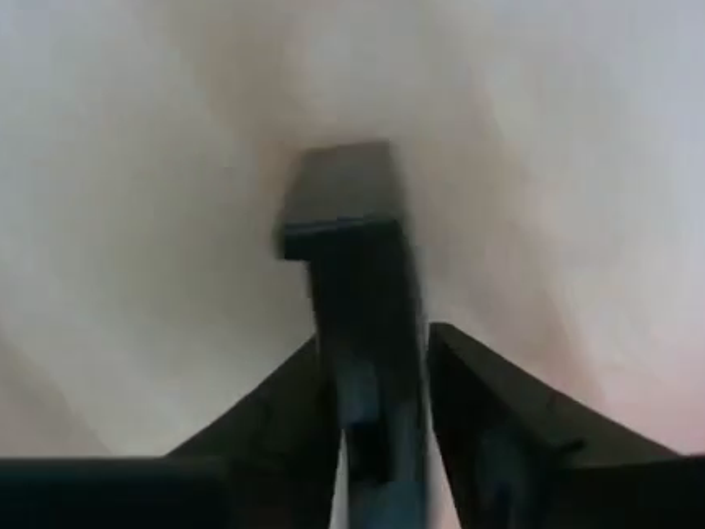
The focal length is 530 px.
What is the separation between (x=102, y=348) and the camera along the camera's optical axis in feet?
0.342

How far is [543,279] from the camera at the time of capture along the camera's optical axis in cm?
12.0

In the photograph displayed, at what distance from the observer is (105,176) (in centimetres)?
9.1

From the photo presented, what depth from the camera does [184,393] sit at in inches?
4.43

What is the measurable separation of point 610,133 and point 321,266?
0.234 ft

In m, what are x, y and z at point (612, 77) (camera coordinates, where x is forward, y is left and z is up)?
(0.104, -0.051, 0.037)

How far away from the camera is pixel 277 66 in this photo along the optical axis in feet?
0.296

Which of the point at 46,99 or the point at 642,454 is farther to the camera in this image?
the point at 46,99

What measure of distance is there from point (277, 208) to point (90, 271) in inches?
1.44

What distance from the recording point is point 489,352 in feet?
0.298

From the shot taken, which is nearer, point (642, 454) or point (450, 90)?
point (642, 454)

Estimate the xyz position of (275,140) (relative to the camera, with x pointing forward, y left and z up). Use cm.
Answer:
(9.5, 1.4, 2.2)

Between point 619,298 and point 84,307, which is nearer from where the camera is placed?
point 84,307

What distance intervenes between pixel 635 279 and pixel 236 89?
9.9 cm

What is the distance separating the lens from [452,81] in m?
0.097

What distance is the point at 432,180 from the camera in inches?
4.12

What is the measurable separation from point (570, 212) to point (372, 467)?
6.8 cm

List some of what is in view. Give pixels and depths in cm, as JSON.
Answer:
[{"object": "small black rectangle", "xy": [341, 203], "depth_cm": 7.9}]
